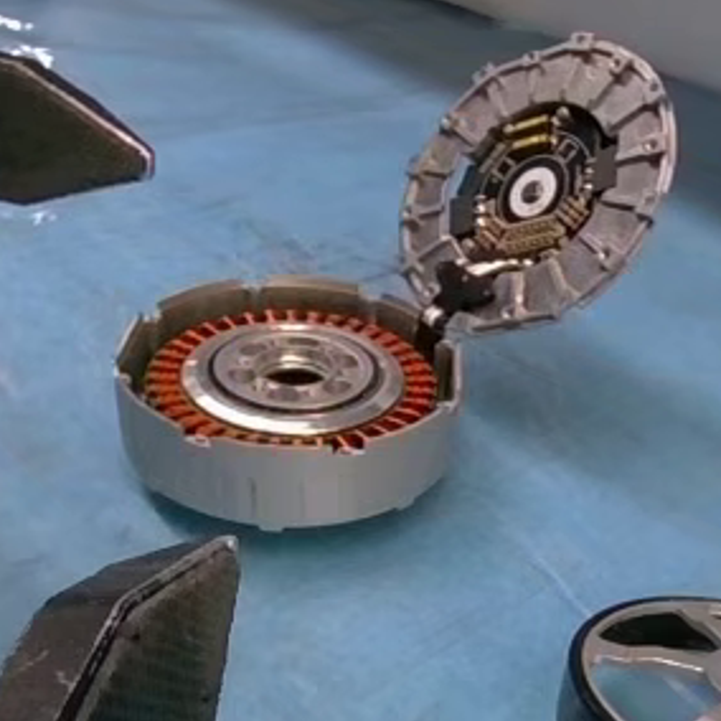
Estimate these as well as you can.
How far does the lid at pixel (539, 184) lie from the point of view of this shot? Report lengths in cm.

29.6 cm from the camera.

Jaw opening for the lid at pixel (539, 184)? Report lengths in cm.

It's about 9.1 cm across.

